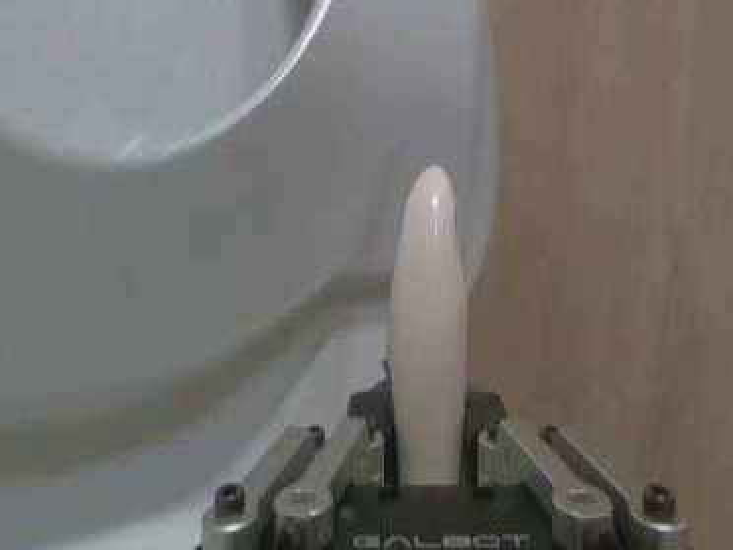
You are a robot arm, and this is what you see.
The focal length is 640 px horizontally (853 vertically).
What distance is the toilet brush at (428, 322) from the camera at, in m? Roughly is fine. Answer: ~0.18 m
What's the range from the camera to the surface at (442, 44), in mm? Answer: ~307 mm
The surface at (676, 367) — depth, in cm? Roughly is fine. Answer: ~56 cm
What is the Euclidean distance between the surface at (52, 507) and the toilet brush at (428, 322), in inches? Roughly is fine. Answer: ~6 in
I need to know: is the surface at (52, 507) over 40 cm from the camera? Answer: no
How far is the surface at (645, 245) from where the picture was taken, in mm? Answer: ~580 mm
